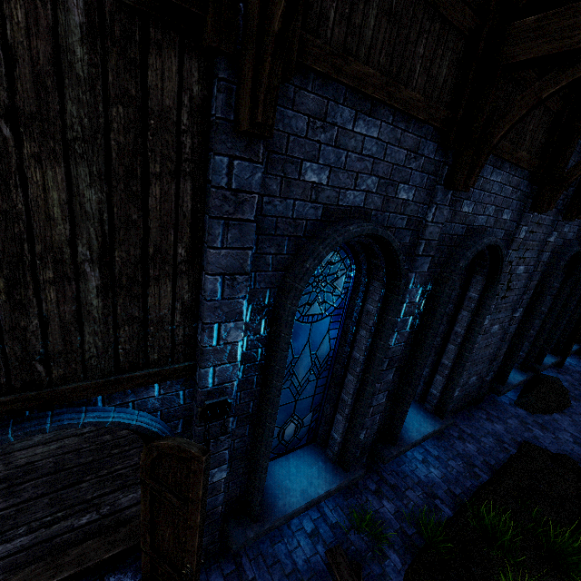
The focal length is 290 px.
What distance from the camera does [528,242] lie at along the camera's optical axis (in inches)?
248

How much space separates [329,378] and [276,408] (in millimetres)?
1711

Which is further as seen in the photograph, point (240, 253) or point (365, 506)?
point (365, 506)

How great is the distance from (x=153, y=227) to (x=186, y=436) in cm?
235

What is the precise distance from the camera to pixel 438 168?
378 centimetres

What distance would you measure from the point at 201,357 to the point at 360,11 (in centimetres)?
337

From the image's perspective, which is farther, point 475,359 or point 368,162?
point 475,359

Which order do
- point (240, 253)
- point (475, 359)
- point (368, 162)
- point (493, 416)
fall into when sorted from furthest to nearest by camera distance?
point (493, 416) → point (475, 359) → point (368, 162) → point (240, 253)

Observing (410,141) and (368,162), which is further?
(410,141)

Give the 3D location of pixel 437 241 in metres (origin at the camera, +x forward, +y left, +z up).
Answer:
(4.26, -2.15, 0.71)

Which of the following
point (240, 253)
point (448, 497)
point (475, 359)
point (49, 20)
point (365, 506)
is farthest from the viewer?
point (475, 359)

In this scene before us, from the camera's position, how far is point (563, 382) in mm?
10484

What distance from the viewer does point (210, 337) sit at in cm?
277

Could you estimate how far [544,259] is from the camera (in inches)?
275

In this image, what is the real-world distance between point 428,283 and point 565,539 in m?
4.59

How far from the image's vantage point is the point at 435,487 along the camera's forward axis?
5.64 meters

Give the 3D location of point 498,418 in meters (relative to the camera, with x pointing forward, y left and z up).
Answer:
(7.97, -5.72, -3.50)

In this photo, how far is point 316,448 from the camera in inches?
205

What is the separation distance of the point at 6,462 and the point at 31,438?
480 millimetres

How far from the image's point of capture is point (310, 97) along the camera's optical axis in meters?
2.53

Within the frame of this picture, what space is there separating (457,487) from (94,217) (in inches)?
291

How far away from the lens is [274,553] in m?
4.21

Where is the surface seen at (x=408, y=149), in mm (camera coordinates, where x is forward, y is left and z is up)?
(3375, -1366, 1640)
